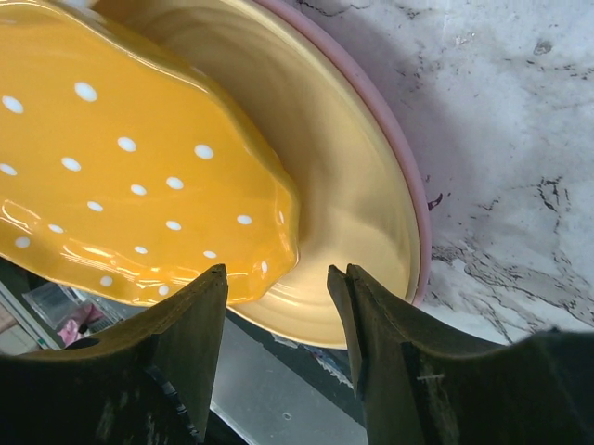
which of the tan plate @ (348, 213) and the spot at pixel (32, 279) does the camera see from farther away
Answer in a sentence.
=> It would be the spot at pixel (32, 279).
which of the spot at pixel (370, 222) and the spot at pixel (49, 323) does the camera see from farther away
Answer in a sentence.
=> It would be the spot at pixel (49, 323).
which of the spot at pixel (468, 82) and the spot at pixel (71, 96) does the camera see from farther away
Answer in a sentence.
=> It would be the spot at pixel (71, 96).
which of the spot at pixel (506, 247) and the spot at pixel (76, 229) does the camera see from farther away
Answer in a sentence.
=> It would be the spot at pixel (76, 229).
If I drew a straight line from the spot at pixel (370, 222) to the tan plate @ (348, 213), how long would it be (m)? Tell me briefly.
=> 0.011 m or so.
